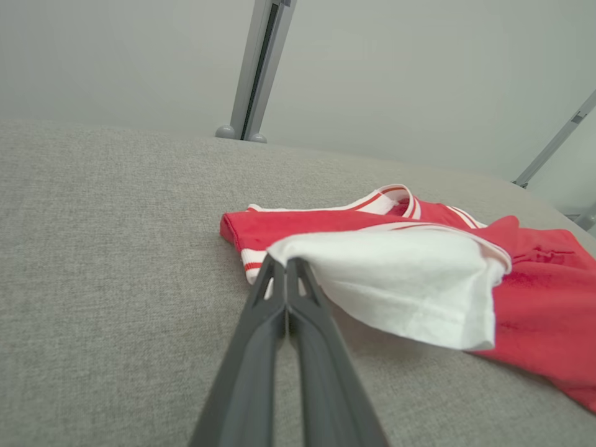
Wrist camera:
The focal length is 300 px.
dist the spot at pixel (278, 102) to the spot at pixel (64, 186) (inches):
19.7
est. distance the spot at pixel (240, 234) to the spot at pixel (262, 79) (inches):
19.6
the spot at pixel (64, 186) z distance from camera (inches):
7.1
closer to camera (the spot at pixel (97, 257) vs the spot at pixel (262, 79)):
spot at pixel (97, 257)
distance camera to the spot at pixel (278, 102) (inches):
24.3
